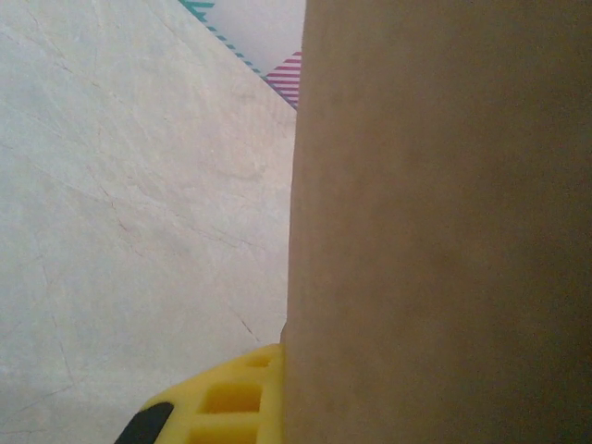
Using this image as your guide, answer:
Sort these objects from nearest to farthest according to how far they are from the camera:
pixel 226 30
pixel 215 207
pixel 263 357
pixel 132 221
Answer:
pixel 263 357 < pixel 132 221 < pixel 215 207 < pixel 226 30

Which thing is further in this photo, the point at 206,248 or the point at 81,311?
the point at 206,248

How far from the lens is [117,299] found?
0.160m

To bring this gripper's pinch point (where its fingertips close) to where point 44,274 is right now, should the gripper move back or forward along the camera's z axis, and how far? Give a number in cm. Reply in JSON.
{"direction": "forward", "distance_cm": 4.8}

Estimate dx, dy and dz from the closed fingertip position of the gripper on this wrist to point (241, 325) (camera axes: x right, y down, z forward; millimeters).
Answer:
(-30, 25, 122)

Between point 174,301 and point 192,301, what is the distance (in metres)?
0.012

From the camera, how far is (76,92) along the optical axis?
0.184 m

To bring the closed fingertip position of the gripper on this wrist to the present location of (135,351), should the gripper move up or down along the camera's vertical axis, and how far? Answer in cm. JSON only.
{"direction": "down", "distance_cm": 2.1}

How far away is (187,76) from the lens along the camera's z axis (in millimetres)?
266

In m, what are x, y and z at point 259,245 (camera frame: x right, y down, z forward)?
(-0.022, 0.016, 0.258)

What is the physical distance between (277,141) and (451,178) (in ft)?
0.991

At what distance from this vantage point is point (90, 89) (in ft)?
0.628

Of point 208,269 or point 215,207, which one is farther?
point 215,207

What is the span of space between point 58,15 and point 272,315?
8.34 inches

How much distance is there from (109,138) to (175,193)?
0.148 ft

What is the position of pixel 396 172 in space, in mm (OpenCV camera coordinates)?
(16, -7, 54)

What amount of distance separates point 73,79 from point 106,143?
0.122 feet

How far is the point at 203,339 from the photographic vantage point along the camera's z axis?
7.43 inches

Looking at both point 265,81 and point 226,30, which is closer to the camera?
point 226,30

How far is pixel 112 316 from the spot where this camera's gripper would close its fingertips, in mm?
100

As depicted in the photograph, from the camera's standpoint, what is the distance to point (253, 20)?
34.7cm

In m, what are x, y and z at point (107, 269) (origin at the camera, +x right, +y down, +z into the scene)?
(-0.082, 0.021, 0.162)

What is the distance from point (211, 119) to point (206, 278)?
0.126 m

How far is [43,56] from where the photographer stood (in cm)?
17.6

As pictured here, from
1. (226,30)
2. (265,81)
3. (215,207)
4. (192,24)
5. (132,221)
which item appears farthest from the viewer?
(265,81)

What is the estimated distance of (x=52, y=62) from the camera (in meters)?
0.180

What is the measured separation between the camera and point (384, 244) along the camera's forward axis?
0.055 meters
